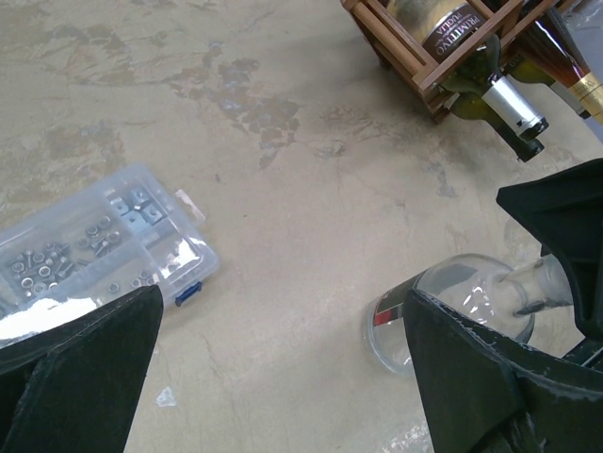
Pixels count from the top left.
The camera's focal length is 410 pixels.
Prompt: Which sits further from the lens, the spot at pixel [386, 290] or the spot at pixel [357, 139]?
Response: the spot at pixel [357, 139]

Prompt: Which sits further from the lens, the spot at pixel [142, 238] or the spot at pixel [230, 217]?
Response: the spot at pixel [230, 217]

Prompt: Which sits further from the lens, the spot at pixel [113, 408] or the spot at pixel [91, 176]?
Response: the spot at pixel [91, 176]

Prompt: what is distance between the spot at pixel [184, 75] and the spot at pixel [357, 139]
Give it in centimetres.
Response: 23.8 cm

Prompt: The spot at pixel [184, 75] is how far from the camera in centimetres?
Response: 51.4 cm

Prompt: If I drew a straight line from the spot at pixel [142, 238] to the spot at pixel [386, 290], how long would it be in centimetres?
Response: 26.7 cm

